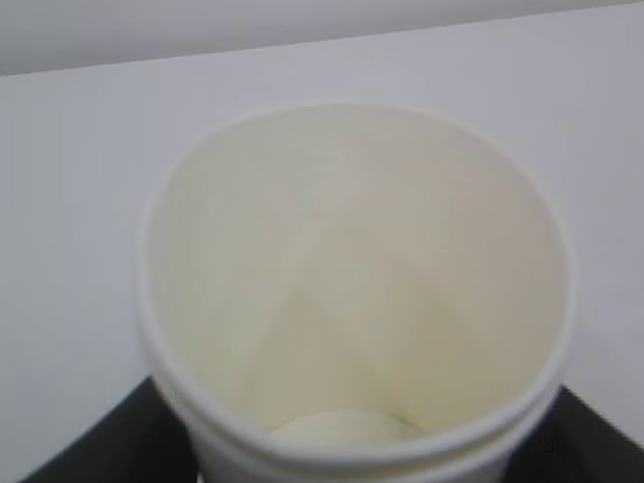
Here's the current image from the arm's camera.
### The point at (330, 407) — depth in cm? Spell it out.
sixteen centimetres

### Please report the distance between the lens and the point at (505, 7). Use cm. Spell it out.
forty-five centimetres

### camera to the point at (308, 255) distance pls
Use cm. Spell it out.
thirteen centimetres

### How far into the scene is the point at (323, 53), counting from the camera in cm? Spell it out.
thirty-six centimetres

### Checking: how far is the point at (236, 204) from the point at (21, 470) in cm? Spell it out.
nine centimetres

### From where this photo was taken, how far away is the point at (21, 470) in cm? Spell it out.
fifteen centimetres

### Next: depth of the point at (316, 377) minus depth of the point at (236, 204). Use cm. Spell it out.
four centimetres

